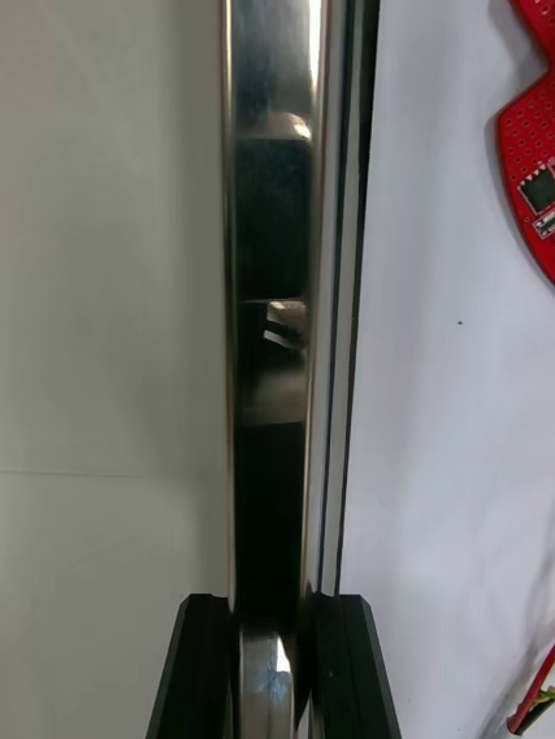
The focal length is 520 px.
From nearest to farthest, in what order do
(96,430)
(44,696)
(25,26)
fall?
(25,26) < (96,430) < (44,696)

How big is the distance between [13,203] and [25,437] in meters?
0.051

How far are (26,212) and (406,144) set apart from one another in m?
0.073

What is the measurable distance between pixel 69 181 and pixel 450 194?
72 mm

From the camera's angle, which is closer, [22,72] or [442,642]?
[22,72]

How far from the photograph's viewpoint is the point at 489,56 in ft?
0.287

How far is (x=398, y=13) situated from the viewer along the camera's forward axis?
3.33 inches

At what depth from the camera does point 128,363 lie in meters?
0.110

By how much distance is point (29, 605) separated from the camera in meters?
0.134

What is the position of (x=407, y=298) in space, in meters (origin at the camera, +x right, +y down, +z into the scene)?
(0.026, -0.014, 0.102)

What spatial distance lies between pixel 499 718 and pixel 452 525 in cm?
7.0

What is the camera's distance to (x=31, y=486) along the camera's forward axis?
0.396ft

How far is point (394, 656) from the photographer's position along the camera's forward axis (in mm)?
136

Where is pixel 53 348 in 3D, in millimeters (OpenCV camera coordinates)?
(-48, -4, 109)

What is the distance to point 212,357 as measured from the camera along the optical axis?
10.9 cm

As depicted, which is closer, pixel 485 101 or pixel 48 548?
pixel 485 101

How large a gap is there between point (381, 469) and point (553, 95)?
0.261ft

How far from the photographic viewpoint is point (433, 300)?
0.102 meters

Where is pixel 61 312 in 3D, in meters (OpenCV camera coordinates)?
(-0.045, -0.012, 0.106)

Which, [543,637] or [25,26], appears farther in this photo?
[543,637]

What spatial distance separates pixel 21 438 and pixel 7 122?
6.6 cm

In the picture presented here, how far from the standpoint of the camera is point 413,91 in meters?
0.089

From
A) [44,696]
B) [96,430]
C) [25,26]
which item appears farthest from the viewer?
[44,696]
